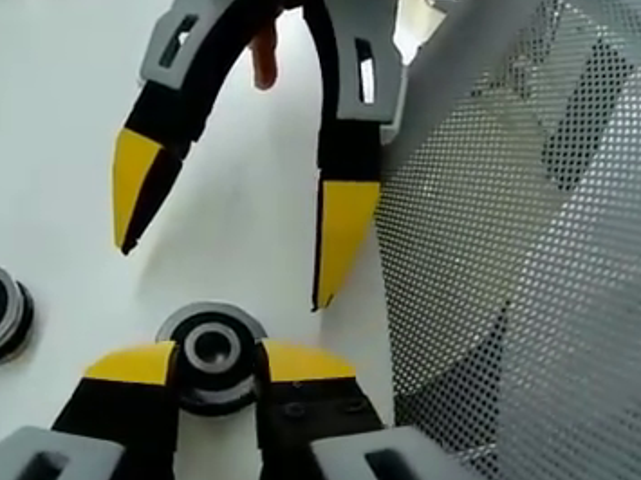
Question: What is the distance between the camera and the surface at (58, 235)? Tell me briefly.
Answer: Close to 155 mm.

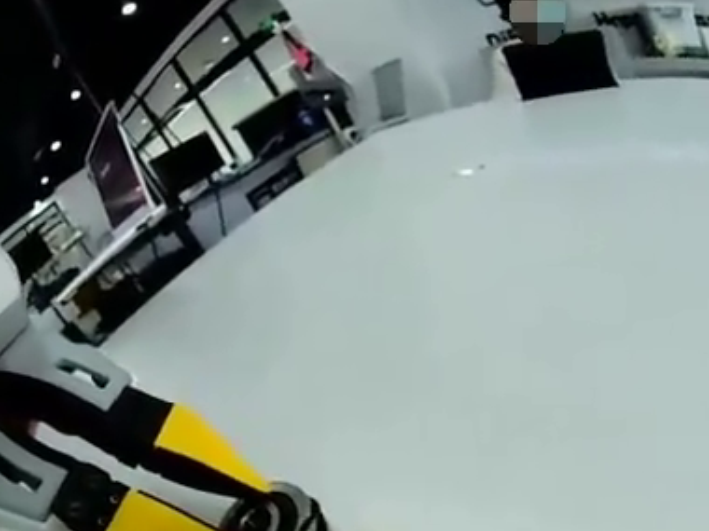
Question: What is the distance between the camera and the surface at (379, 358)? Tell me briefly.
Answer: Close to 210 mm.

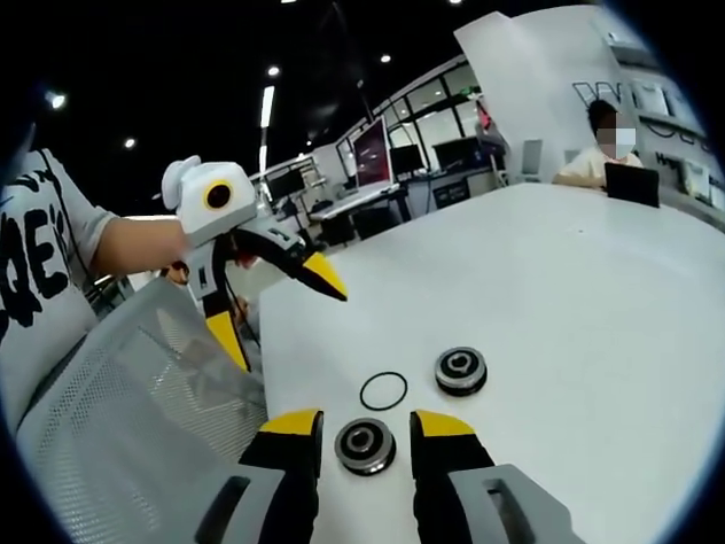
Question: What is the distance between the camera and the surface at (210, 184)? Tell me briefly.
Answer: Close to 165 mm.

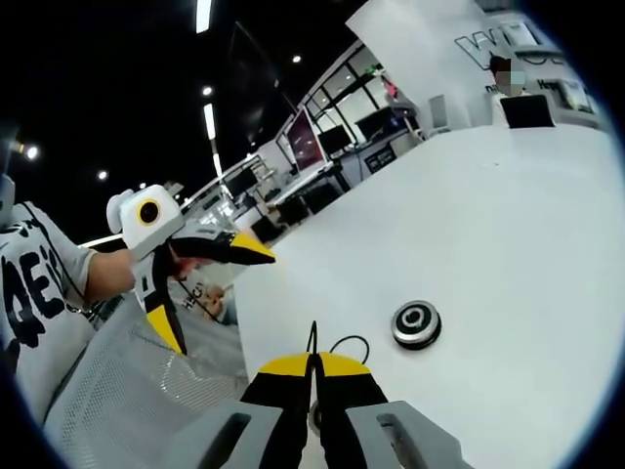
Question: What is the distance between the camera and the surface at (449, 144)? Tell me briefly.
Answer: Close to 583 mm.

